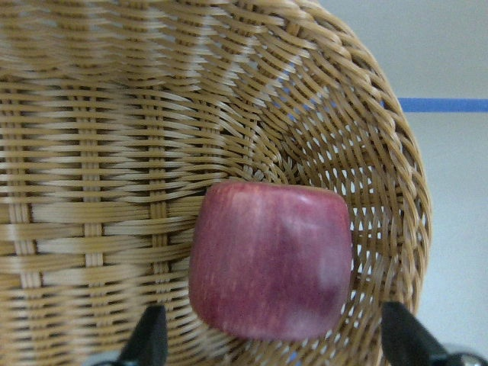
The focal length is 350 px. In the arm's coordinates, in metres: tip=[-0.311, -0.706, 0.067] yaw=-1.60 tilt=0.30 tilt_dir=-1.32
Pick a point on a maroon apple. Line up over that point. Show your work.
Maroon apple: at (271, 253)
Going straight down, the gripper lands at: (271, 310)
Error right in the picture ≈ -0.005 m
Error up in the picture ≈ 0.030 m
Picture right, in the arm's axes = (cos(yaw), sin(yaw)) = (cos(-1.60), sin(-1.60)) = (-0.029, -1.000)
Picture up, in the arm's axes = (-sin(yaw), cos(yaw)) = (1.000, -0.029)
Move = error right × picture right + error up × picture up = -0.005 × (-0.029, -1.000) + 0.030 × (1.000, -0.029) = (0.030, 0.004) m
New position = tip + move = (-0.311, -0.706) + (0.030, 0.004) = (-0.281, -0.702) m
Distance to move = √(0.030² + 0.004²) = 0.030 m
Already lined up (within 0.02 m)? 0.030 ≥ 0.02, so no
